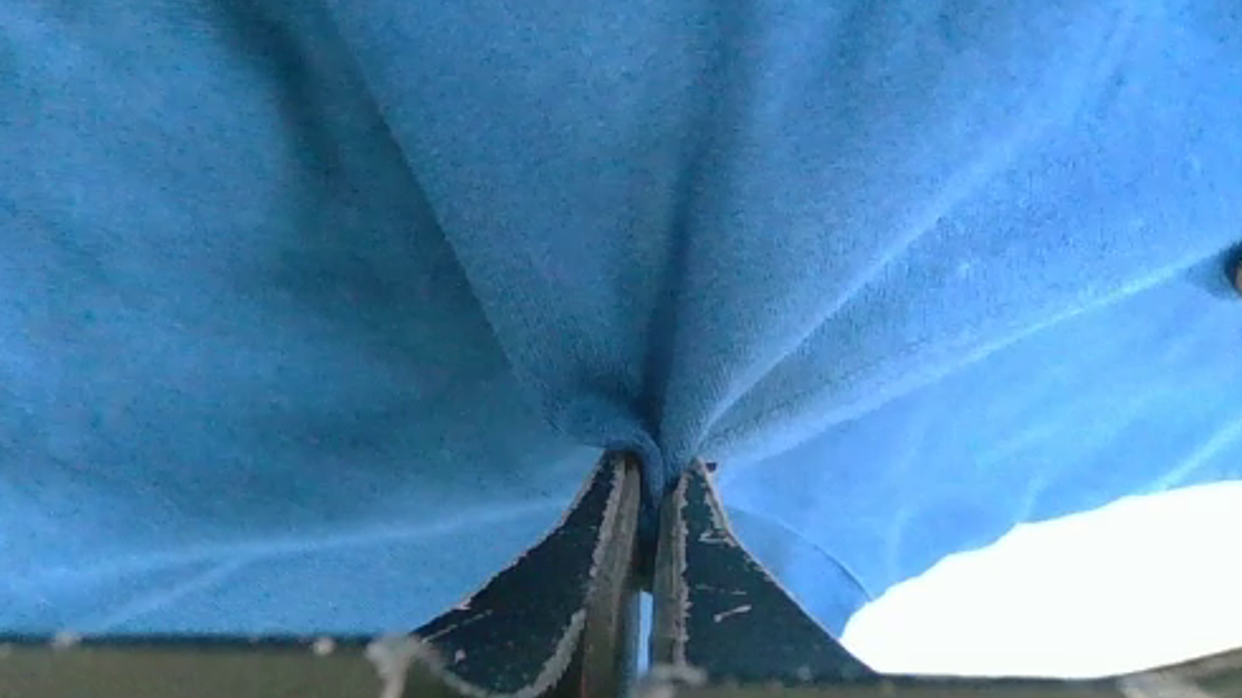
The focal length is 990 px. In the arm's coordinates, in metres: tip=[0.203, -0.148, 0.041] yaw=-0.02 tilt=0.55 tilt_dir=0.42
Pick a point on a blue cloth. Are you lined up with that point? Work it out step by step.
Blue cloth: at (408, 127)
Where the gripper would land: (582, 365)
Offset right in the image ≈ -0.023 m
Offset up in the image ≈ 0.053 m
Image right, in the arm's axes = (cos(yaw), sin(yaw)) = (cos(-0.02), sin(-0.02)) = (1.000, -0.020)
Image up, in the arm's axes = (-sin(yaw), cos(yaw)) = (0.020, 1.000)
Move = offset right * image right + offset up * image up = -0.023 * (1.000, -0.020) + 0.053 * (0.020, 1.000) = (-0.022, 0.053) m
Goal = tip + move = (0.203, -0.148) + (-0.022, 0.053) = (0.181, -0.095) m
Length of the move = sqrt((-0.022)^2 + 0.053^2) = 0.057 m
Lined up (within 0.02 m)? 0.057 >= 0.02, so no
